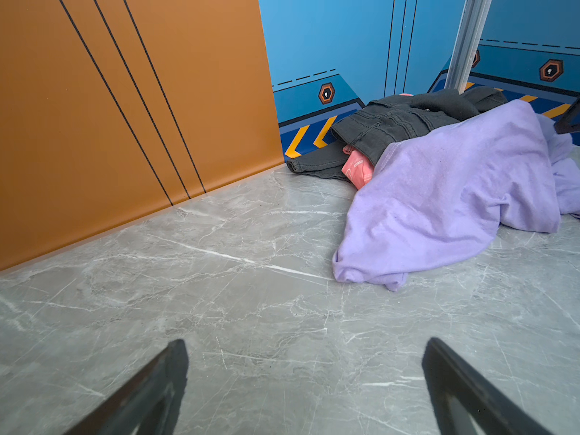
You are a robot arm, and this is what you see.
Operator: Which way should the cloth at 488,171 slide to reach the nearer side edge of the photo, left or right?
Robot: right
Operator: If you stood in front of the camera looking at it, would the cloth at 488,171 be on your right?
Robot: no
